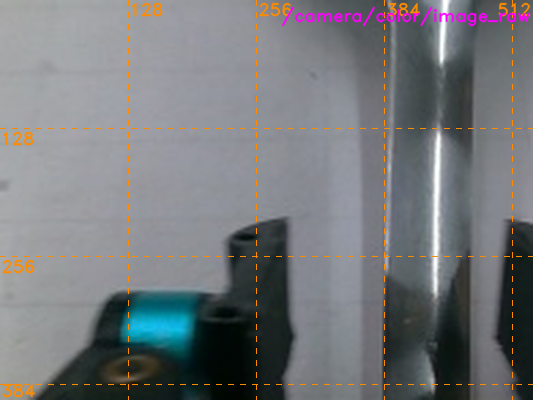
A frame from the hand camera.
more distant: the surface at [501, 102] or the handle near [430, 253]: the surface at [501, 102]
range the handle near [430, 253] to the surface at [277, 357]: 3.3 cm
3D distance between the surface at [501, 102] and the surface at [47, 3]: 12.0 cm
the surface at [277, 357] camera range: 8.7 cm
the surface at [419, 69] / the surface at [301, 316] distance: 5.7 cm
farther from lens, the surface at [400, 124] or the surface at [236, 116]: the surface at [236, 116]
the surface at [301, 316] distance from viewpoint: 12.9 cm
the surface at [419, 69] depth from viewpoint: 11.5 cm
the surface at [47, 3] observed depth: 16.7 cm
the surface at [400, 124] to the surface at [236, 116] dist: 4.9 cm
